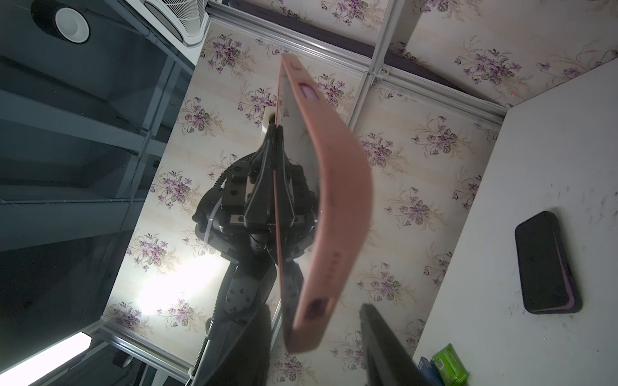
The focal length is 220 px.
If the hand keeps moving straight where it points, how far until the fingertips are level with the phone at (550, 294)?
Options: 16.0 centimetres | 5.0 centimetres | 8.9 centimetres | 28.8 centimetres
16.0 centimetres

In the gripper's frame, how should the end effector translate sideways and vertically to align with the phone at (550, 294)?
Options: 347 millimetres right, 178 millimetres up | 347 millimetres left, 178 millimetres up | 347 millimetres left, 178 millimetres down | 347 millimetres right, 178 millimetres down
347 millimetres right, 178 millimetres down

